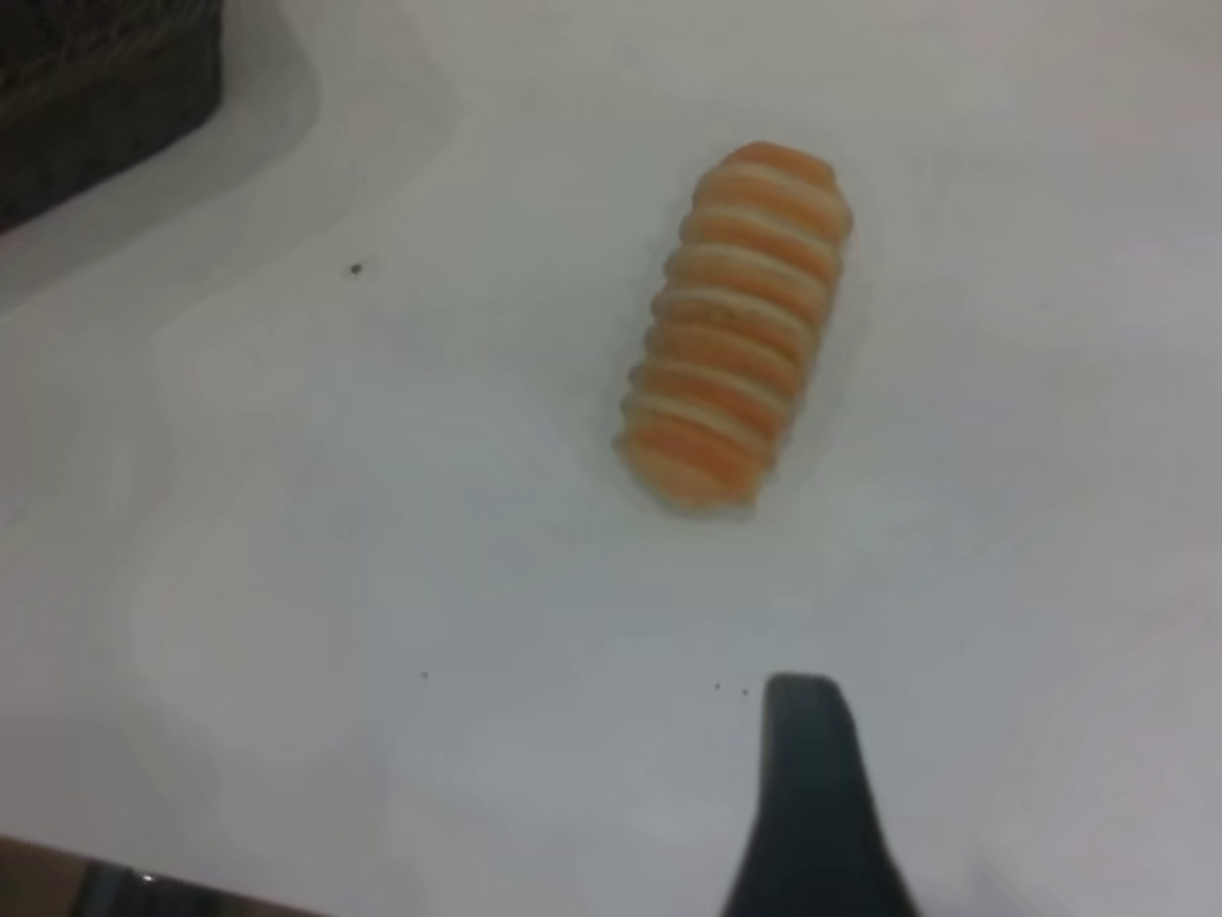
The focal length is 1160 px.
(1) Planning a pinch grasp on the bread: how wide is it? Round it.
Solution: 0.06 m
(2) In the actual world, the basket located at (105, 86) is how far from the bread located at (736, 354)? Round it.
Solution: 0.27 m
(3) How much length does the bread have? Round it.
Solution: 0.15 m
